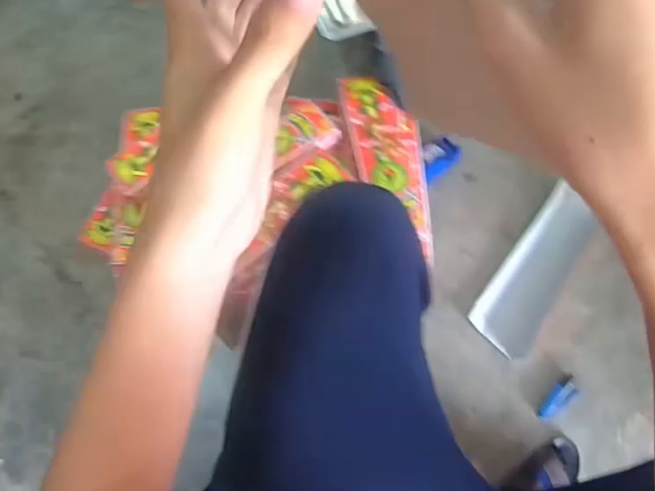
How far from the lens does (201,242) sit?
0.731 feet

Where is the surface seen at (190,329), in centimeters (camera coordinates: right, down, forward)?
(-6.6, 4.0, 25.4)

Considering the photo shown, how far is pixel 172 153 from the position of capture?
8.19 inches

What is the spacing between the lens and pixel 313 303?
1.375 ft

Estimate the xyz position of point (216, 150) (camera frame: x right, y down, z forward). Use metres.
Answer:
(-0.042, -0.036, 0.201)

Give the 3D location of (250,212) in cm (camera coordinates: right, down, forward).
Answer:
(-3.5, -1.5, 24.5)

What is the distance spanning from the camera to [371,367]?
409 mm

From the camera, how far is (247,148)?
8.12 inches

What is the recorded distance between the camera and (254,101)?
193 millimetres

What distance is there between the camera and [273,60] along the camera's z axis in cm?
18.0

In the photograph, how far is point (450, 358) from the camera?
0.858m

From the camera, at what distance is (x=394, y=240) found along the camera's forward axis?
0.431 metres
